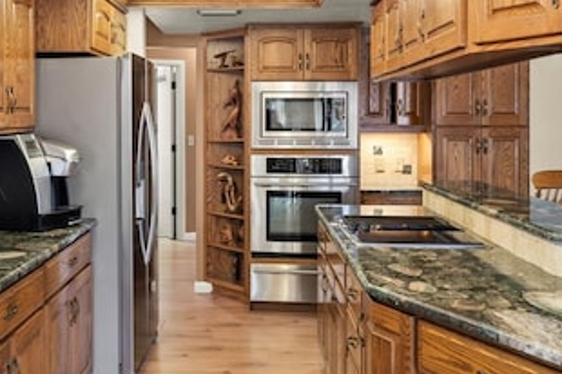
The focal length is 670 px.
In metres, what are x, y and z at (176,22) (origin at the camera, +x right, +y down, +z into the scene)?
(-0.80, -1.26, 4.96)

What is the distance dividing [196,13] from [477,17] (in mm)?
2547

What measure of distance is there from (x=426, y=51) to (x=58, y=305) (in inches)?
76.1

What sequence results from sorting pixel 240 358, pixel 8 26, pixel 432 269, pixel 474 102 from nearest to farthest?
pixel 432 269, pixel 8 26, pixel 240 358, pixel 474 102

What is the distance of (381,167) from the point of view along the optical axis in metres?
5.37

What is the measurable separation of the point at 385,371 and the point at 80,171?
2001 mm

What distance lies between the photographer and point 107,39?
3.77 m

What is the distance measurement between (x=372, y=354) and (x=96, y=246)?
5.87 feet

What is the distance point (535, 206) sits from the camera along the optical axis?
2.98 metres

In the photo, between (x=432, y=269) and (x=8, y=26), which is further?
(x=8, y=26)

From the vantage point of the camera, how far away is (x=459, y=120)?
5.02 meters

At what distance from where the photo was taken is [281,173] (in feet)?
16.6

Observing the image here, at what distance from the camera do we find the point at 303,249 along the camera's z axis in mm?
5104

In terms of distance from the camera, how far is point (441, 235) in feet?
10.0

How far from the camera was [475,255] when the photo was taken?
2685 millimetres

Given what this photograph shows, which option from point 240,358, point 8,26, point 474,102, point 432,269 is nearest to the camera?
point 432,269

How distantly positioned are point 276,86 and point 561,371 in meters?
3.60

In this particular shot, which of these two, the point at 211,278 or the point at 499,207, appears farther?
the point at 211,278

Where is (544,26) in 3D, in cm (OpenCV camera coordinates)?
(78, -49, 208)

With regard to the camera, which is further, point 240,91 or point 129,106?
point 240,91

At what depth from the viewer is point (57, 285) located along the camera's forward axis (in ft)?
9.46

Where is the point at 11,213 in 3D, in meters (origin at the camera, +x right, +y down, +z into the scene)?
(-1.30, 0.13, 3.11)

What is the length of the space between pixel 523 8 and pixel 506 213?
0.88 metres
